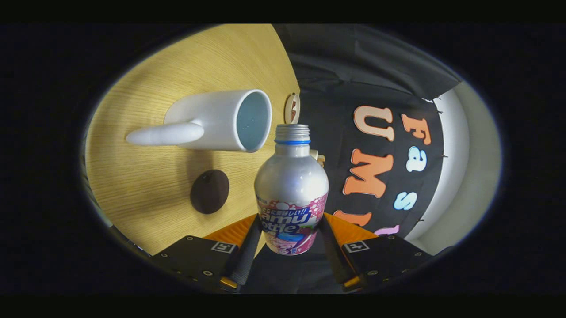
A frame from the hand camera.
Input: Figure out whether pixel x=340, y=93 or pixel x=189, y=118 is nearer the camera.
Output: It's pixel x=189, y=118.
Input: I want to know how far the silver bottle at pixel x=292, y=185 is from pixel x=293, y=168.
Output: About 1.5 cm, straight-line.
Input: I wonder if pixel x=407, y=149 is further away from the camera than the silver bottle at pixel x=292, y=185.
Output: yes
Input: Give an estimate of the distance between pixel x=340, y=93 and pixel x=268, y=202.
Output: My estimate is 78.6 cm.
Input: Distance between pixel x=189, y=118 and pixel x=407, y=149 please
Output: My estimate is 94.8 cm.
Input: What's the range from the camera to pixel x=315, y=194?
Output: Roughly 10.5 cm.
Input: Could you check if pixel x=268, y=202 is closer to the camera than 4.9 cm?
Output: no
